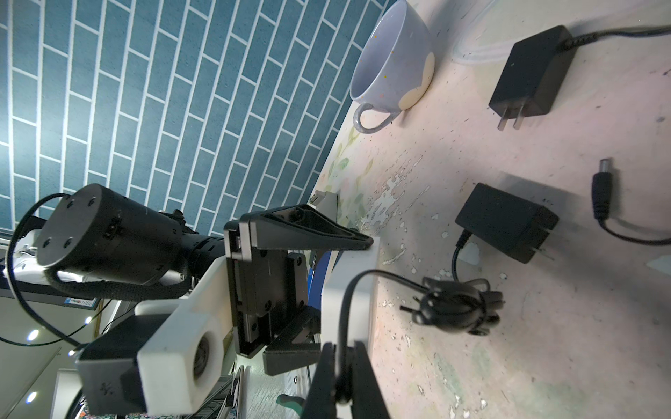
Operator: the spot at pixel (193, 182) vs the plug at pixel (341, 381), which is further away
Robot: The spot at pixel (193, 182).
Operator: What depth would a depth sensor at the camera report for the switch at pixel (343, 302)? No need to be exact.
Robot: 4 inches.
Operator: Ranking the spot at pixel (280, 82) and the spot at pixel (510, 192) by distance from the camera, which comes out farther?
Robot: The spot at pixel (280, 82).
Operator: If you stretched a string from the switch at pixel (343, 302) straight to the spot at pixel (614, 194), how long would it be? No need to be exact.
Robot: 6 inches.
